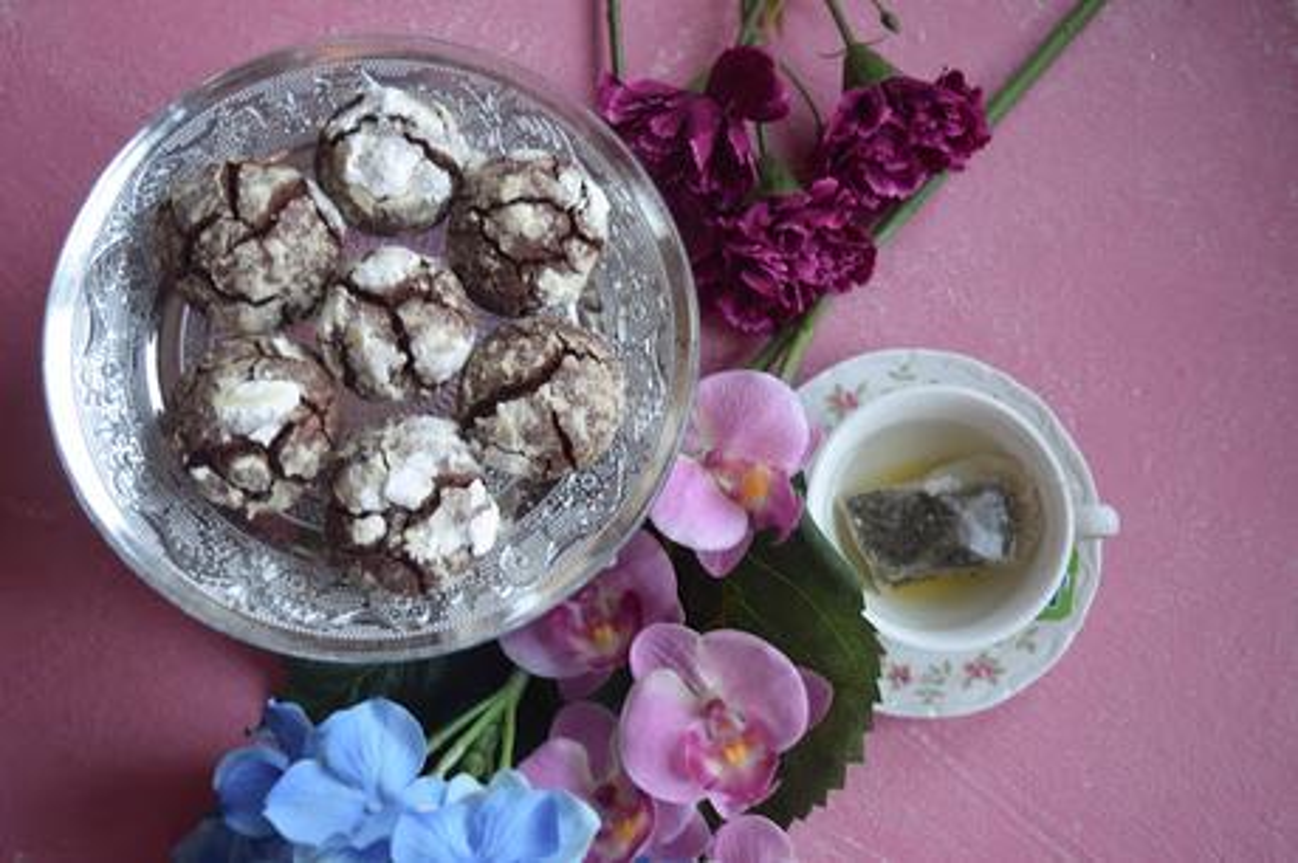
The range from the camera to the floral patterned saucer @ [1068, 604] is 1020 mm.
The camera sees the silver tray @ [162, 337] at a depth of 944 mm.
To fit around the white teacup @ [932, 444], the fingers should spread 91 mm.
